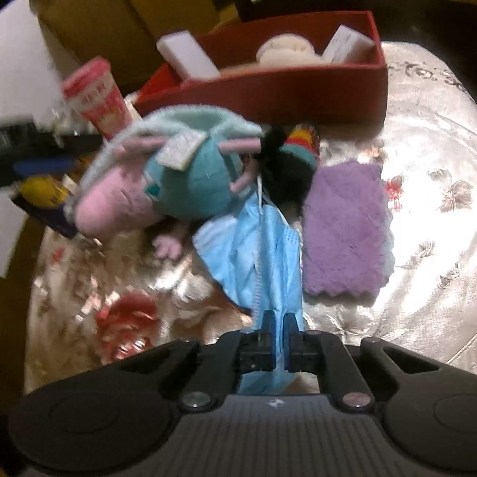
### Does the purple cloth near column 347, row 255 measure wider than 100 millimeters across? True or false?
false

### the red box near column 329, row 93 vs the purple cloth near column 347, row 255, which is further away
the red box

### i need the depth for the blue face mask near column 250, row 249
19.8 centimeters

